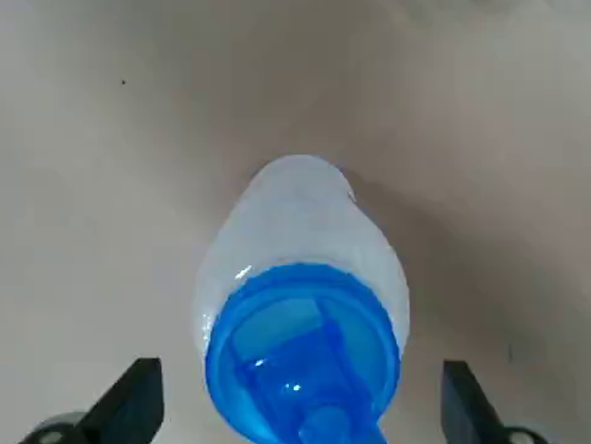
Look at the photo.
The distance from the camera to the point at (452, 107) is 36 centimetres.
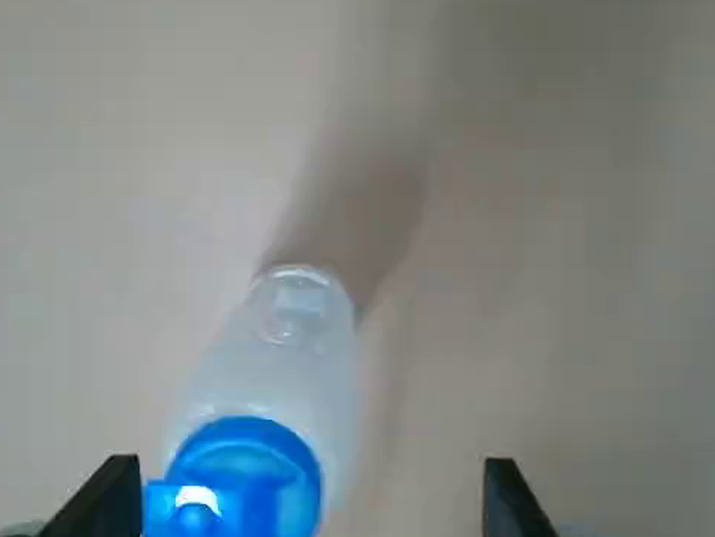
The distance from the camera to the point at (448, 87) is 42 centimetres.
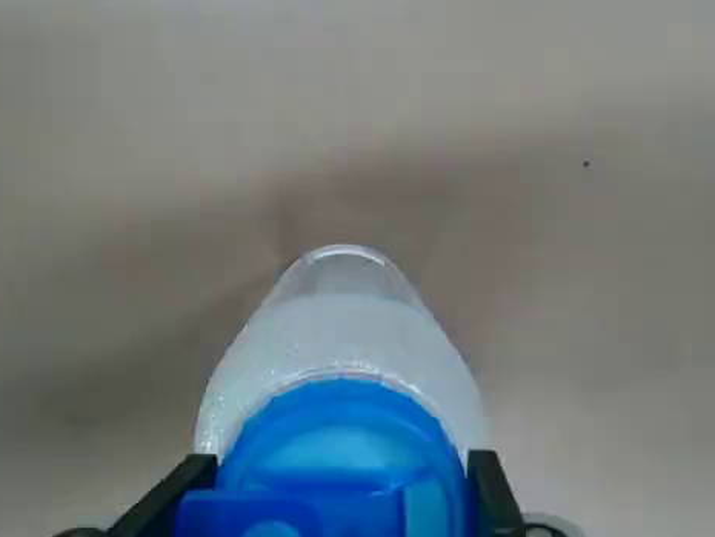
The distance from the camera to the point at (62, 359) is 43 centimetres.
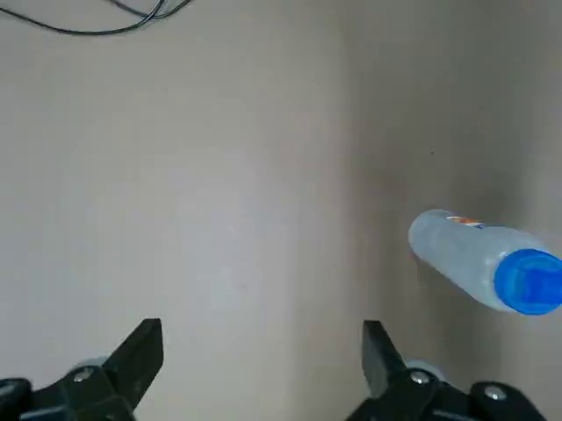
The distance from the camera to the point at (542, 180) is 54 centimetres.
